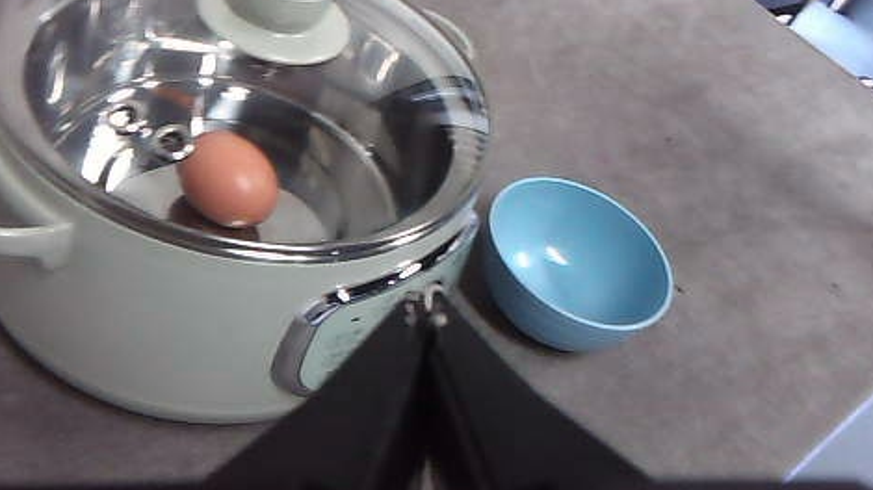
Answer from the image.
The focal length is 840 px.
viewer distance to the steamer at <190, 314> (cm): 33.3
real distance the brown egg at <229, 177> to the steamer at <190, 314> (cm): 10.1
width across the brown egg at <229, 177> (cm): 5.0
